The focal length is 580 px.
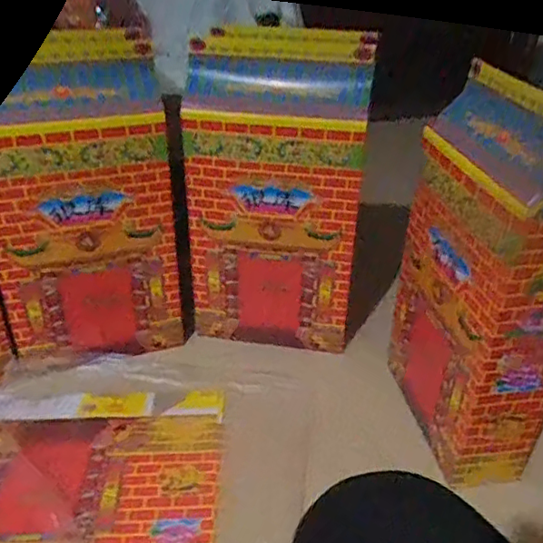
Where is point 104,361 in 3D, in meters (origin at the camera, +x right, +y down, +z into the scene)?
(-0.338, 0.183, 1.175)

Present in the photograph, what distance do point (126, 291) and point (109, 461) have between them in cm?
32.3

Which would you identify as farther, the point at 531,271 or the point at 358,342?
the point at 358,342

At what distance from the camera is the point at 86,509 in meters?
0.902

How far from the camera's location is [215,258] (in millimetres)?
1166

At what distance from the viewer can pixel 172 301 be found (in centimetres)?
117.4

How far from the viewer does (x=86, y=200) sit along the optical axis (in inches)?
39.96

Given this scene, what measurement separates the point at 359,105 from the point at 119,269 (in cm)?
53.4

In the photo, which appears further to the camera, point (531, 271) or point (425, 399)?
point (425, 399)

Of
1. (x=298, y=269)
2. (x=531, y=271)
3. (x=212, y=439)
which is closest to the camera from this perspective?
(x=531, y=271)

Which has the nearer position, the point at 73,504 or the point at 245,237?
the point at 73,504

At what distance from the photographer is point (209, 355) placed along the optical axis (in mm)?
1219

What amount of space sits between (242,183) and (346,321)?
361 mm

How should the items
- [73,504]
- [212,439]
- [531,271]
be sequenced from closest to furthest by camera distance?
1. [531,271]
2. [73,504]
3. [212,439]

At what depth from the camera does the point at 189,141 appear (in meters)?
1.026

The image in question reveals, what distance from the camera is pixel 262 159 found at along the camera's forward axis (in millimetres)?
1023

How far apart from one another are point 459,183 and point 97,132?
0.579 m

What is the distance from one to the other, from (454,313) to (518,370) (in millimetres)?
119

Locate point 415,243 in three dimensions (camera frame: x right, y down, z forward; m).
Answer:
(0.253, -0.049, 1.020)

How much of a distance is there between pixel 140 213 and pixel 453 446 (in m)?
0.673

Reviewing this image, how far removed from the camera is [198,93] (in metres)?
1.078

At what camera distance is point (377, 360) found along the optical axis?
4.007 feet

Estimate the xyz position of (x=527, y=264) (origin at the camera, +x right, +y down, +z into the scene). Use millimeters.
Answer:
(329, -9, 745)
